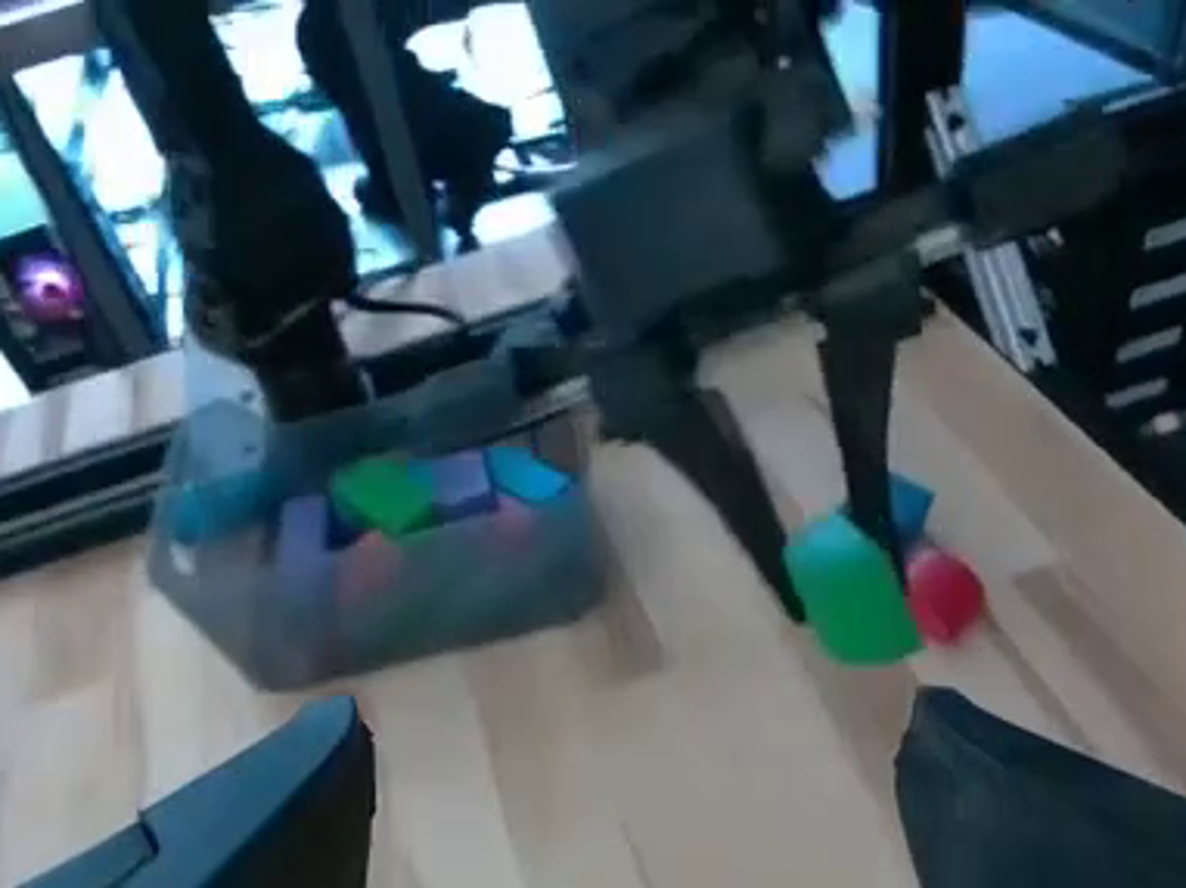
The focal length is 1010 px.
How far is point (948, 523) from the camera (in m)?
0.460
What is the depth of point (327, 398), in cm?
55.0
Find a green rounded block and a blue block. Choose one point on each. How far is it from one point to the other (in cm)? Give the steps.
Green rounded block: at (836, 563), depth ~ 25.9 cm
Blue block: at (526, 479), depth ~ 49.4 cm
Offset in the image plane ~ 9.3 cm
Depth offset = 49.4 - 25.9 = 23.5 cm
Total distance = sqrt(offset in the image plane**2 + depth offset**2) = sqrt(9.3**2 + 23.5**2) = 25.3 cm
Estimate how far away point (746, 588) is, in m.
0.460
